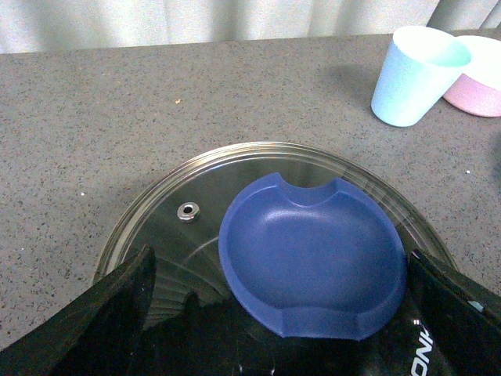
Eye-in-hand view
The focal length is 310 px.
The bowl at <314, 262> is approximately 0.058 m in width.
The cup at <415, 86> is approximately 0.065 m in width.
